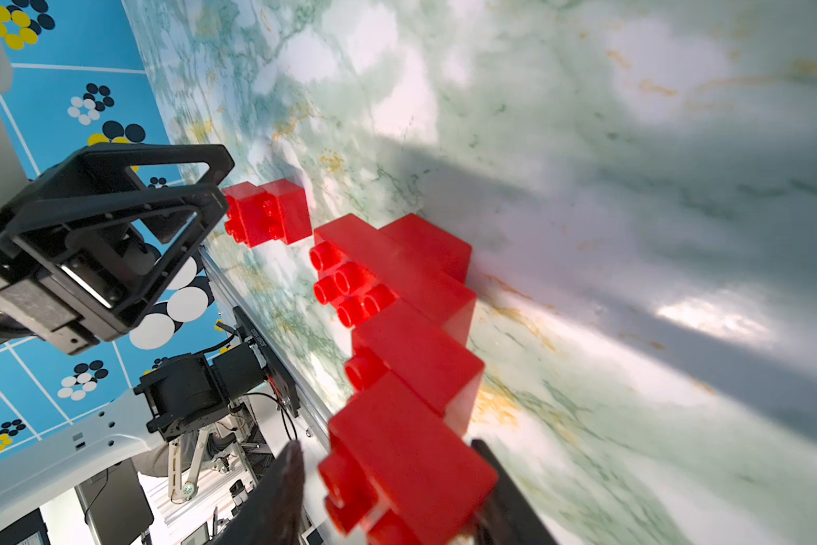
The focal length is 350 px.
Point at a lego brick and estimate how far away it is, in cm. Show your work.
Position in the image: (410, 483)
Opposite edges: (340, 530), (447, 428)
Apparent span = √((447 - 340)² + (530 - 428)²) = 148 px
Real span ≈ 3.0 cm
Depth = focal length × real span / apparent span = 350 × 3.0 / 148 = 7.1 cm
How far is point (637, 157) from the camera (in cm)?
7.9
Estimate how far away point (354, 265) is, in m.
0.119
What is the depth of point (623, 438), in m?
0.105
